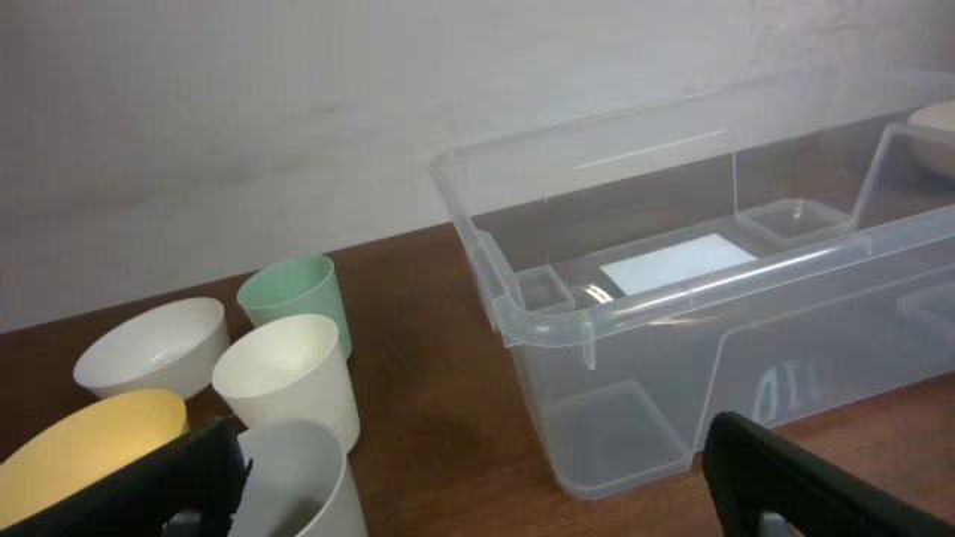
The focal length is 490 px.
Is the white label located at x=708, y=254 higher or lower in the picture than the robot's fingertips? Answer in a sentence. The white label located at x=708, y=254 is higher in the picture.
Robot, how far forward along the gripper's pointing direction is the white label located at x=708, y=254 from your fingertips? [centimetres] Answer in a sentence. Looking down the gripper's axis, the fingertips are behind the white label located at x=708, y=254 by 33.8cm.
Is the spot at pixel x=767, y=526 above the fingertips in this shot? No.
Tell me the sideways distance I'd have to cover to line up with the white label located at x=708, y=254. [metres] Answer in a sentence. To be in line with the white label located at x=708, y=254, the fingertips should slide 0.211m to the right.
